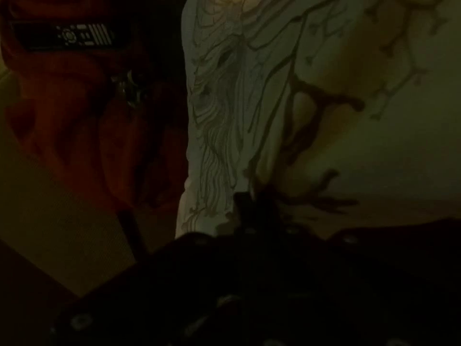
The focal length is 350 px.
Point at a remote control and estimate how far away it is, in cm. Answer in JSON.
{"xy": [72, 35], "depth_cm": 61.7}
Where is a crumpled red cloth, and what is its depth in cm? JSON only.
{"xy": [72, 120], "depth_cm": 66.9}
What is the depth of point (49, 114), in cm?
66.3
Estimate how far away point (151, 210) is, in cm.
73.6
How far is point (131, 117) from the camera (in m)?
0.64
